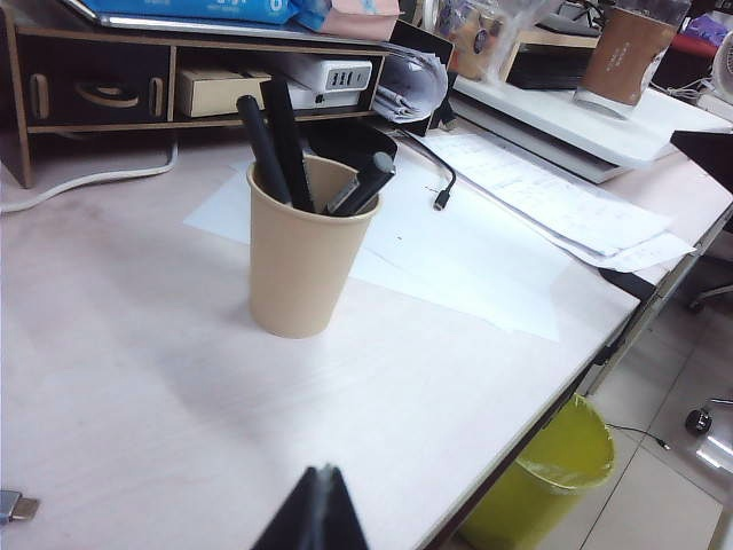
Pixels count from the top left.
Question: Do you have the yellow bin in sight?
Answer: Yes

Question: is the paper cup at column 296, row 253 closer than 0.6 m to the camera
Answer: Yes

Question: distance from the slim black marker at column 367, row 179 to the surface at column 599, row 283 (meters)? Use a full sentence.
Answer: Measured point to point, the slim black marker at column 367, row 179 and the surface at column 599, row 283 are 0.317 m apart.

